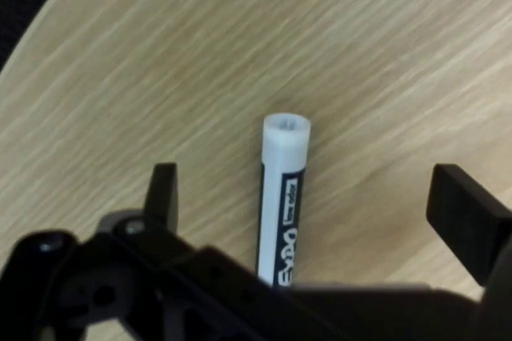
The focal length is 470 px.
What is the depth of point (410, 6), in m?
0.175
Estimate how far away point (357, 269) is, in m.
0.226
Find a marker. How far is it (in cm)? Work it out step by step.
Location: (285, 145)
Edges: (261, 197), (300, 202)
Apparent size = √((300 - 261)² + (202 - 197)²) = 39 px
Real size ≈ 1.6 cm
Depth = focal length × real size / apparent size = 470 × 1.6 / 39 = 19.3 cm
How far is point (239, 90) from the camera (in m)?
0.189
